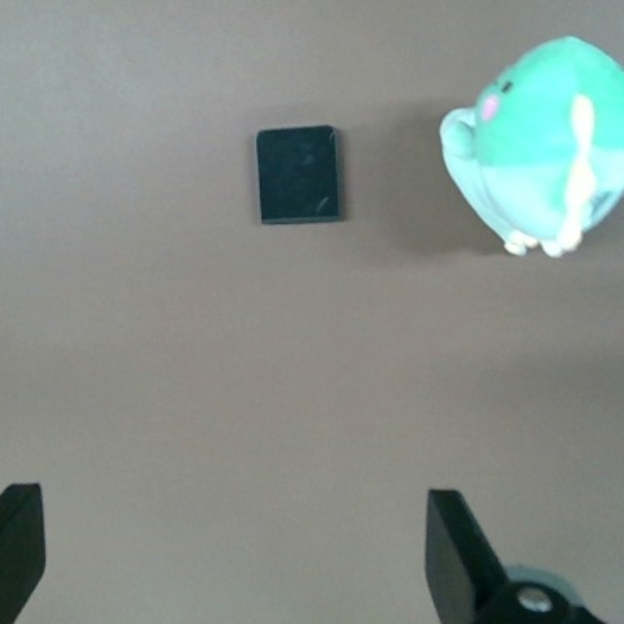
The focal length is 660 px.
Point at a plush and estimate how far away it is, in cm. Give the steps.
Position in the image: (547, 150)
Edges: (501, 76), (606, 215)
Size in pixels = √((606 - 501)² + (215 - 76)²) = 174 px
True size ≈ 10.9 cm
Distance = focal length × true size / size in pixels = 660 × 10.9 / 174 = 41.3 cm
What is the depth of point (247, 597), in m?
0.67
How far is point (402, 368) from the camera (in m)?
0.61
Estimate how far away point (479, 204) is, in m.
0.53
